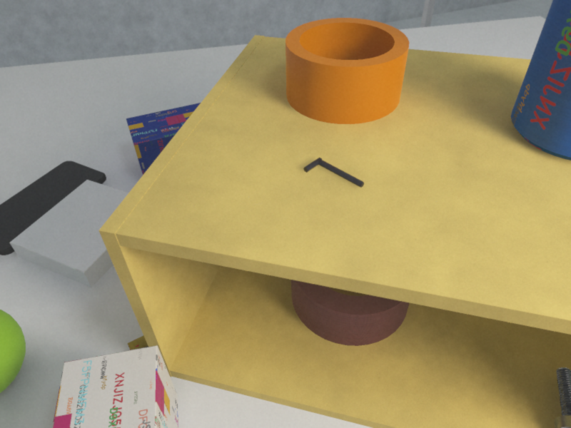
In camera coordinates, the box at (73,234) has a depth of 48.9 cm.
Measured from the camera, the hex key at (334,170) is 30.8 cm away.
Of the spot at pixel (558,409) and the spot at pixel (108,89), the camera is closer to the spot at pixel (558,409).
